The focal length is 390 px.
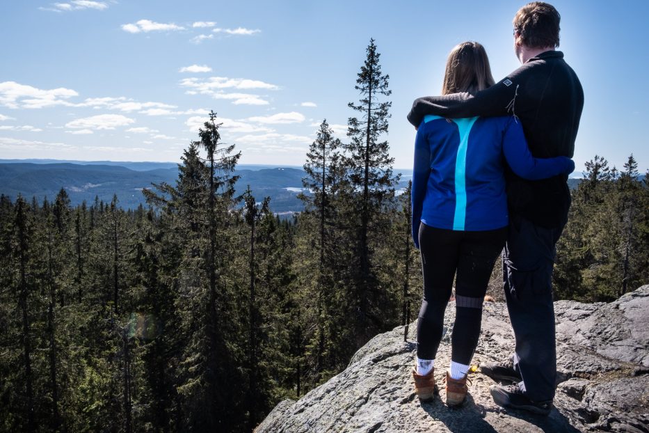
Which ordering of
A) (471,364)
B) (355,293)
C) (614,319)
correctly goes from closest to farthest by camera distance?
(471,364) → (614,319) → (355,293)

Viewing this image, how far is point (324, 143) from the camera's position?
1817 cm

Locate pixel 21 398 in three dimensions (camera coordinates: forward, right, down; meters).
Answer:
(19.09, -14.99, 8.99)

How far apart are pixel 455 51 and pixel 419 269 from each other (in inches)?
622

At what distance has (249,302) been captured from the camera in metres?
17.5

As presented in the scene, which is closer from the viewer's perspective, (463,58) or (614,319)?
(463,58)

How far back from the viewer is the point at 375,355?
443 cm

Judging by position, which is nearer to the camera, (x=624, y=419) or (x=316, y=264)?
(x=624, y=419)

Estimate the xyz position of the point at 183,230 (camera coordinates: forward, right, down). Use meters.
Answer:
(18.97, -6.90, 0.70)

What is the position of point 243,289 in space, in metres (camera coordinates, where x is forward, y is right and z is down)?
(17.62, -3.71, 3.35)

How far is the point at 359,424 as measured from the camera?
10.6 feet

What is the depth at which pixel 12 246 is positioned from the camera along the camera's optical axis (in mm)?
18312

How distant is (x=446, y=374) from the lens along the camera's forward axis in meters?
3.16

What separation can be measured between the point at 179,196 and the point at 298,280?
804 cm

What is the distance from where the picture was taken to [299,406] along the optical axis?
4688 mm

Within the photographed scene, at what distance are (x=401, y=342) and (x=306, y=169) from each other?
14.3 m

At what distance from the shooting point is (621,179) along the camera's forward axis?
106 ft

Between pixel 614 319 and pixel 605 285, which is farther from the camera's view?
pixel 605 285

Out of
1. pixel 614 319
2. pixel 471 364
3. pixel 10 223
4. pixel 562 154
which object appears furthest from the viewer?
pixel 10 223

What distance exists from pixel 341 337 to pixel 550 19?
1460 centimetres

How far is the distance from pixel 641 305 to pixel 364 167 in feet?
40.5

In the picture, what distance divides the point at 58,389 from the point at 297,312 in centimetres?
1338

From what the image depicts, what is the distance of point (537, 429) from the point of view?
2590mm
